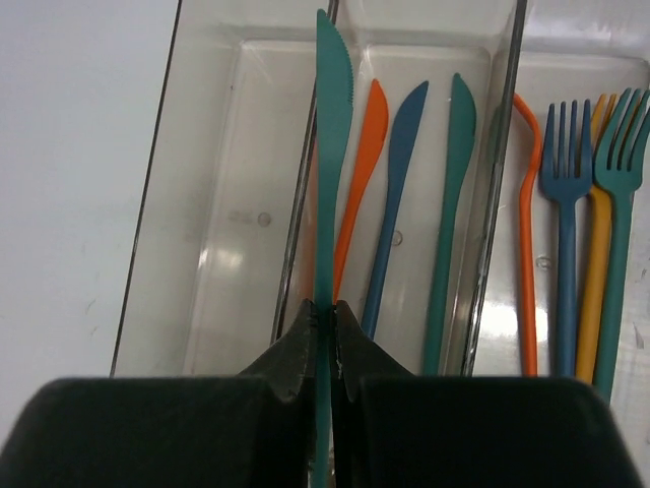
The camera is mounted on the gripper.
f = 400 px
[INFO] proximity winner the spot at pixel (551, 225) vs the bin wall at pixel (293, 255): the bin wall at pixel (293, 255)
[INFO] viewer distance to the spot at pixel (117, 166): 264 mm
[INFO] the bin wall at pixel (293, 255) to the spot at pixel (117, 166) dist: 167 mm
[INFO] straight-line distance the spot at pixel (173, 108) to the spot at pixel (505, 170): 173 mm
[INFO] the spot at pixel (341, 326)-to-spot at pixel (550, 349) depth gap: 86 mm
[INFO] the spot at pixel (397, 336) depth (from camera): 217 mm
